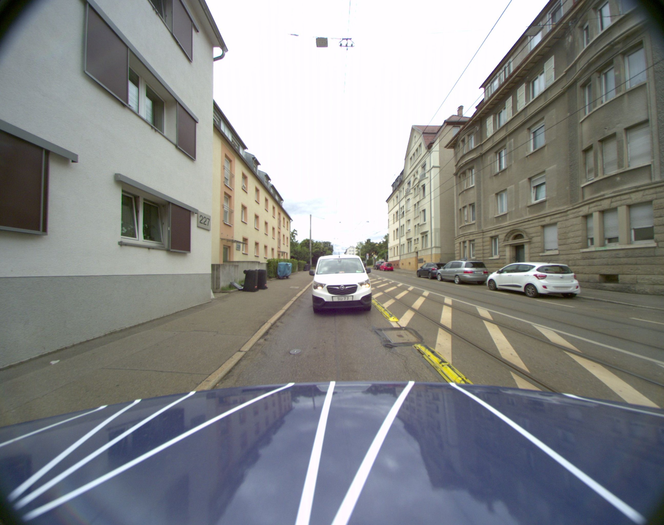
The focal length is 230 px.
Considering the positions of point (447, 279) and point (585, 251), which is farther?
point (447, 279)

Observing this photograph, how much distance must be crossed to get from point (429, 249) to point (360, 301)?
25.0 m

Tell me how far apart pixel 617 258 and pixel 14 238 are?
57.4 ft

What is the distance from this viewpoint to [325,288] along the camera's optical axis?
649cm

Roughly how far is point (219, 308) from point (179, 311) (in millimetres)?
1556

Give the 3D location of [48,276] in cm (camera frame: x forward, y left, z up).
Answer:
(354, 433, -18)

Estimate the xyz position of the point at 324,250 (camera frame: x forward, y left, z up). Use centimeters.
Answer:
(4631, 180, 297)

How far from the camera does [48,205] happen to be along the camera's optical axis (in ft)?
11.6

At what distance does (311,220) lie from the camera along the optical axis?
46821mm

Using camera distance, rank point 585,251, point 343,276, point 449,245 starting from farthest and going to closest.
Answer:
1. point 449,245
2. point 585,251
3. point 343,276

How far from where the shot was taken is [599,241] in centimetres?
1057

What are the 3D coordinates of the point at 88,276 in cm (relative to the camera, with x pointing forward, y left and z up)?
(411, 432, -20)

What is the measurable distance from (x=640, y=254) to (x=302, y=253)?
1578 inches

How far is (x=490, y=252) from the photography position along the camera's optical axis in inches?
730

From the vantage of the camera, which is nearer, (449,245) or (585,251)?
(585,251)

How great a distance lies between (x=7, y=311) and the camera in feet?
10.1

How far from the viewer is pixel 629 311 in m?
7.20

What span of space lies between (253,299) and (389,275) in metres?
17.1

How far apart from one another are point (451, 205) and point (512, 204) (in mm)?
12212

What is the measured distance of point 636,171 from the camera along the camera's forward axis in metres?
9.31

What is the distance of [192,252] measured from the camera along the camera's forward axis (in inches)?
278

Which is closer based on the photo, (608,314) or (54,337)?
(54,337)

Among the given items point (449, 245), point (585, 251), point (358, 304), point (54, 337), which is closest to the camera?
point (54, 337)
